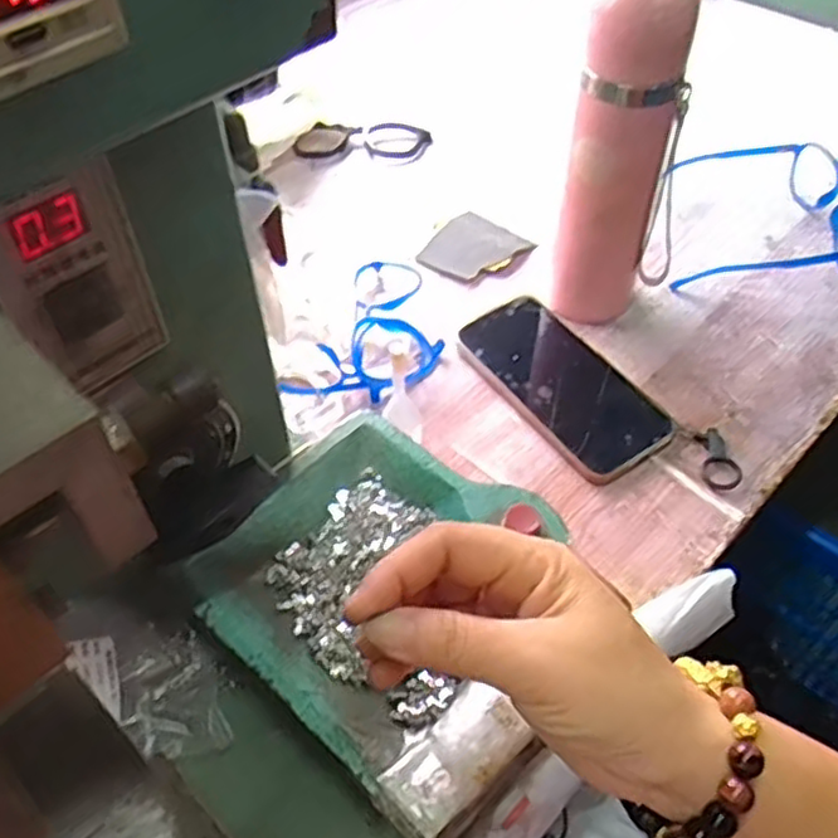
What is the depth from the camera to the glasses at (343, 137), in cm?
76.1
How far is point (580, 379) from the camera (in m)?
0.559
